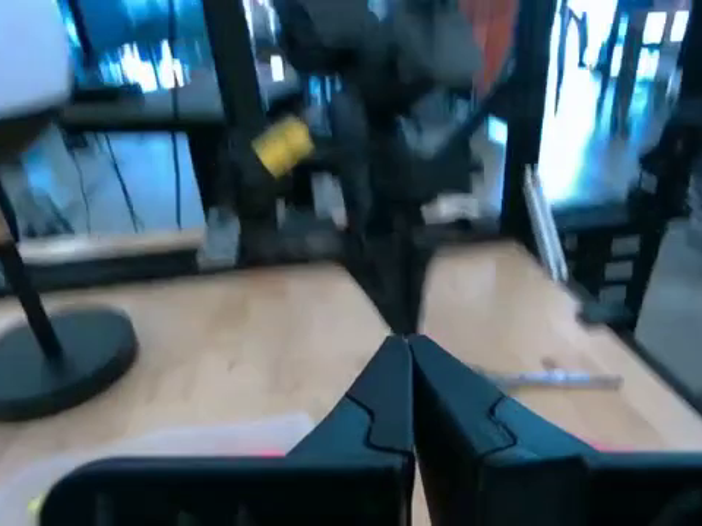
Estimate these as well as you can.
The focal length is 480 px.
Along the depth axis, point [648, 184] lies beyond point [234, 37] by 19 cm.
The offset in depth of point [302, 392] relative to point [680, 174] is -24 cm.
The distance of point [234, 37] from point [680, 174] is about 64 cm.
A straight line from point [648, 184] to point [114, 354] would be 75 cm long.
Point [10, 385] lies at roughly 43 cm from the camera.
